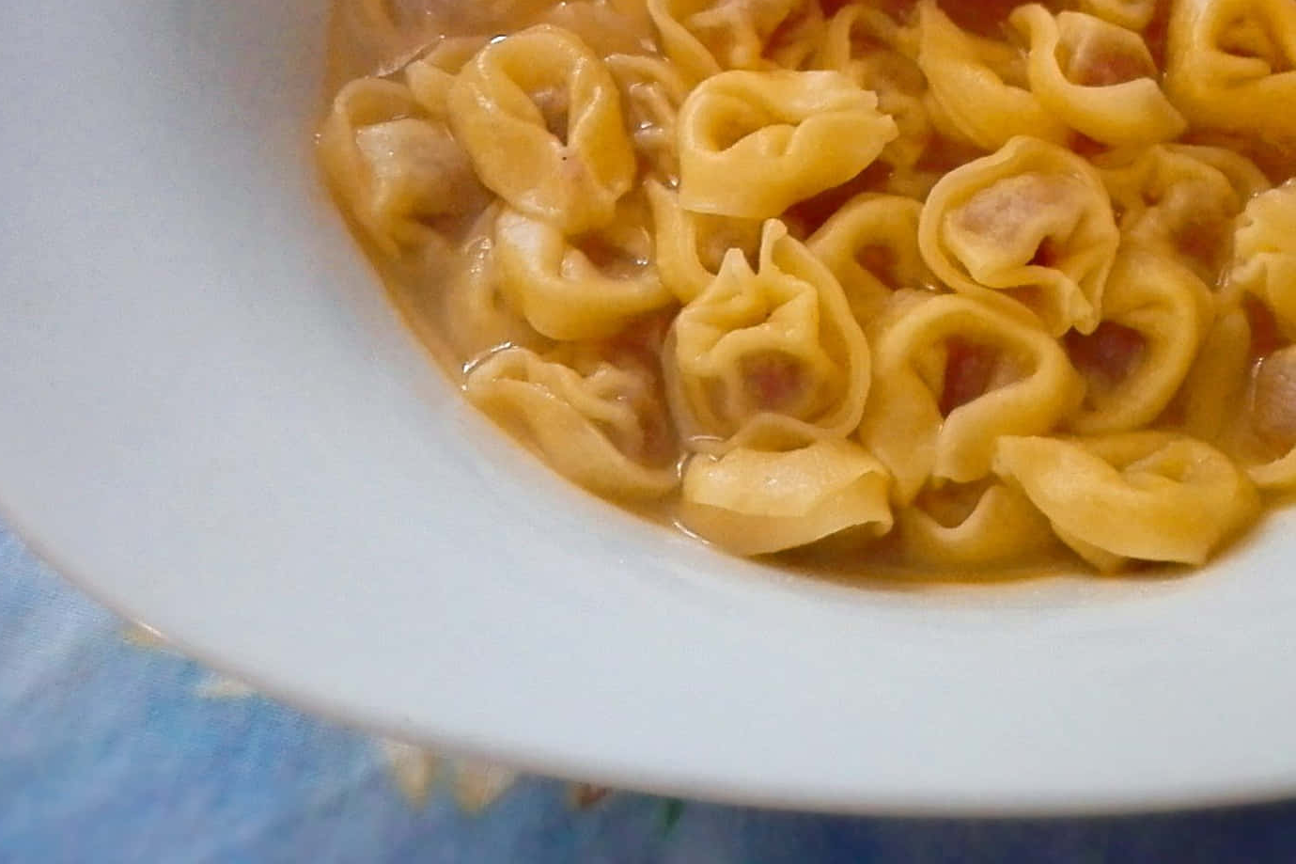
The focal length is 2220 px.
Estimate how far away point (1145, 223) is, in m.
0.263
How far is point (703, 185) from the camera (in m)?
0.259
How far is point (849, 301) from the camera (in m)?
0.261
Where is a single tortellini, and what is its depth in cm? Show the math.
Location: (1133, 494)
Edge pixels: (1000, 473), (1255, 514)
Size in pixels = √((1255 - 1000)² + (514 - 473)²) = 258 px
Physical size ≈ 2.8 cm
Depth = focal length × physical size / size in pixels = 2220 × 2.8 / 258 = 24.1 cm
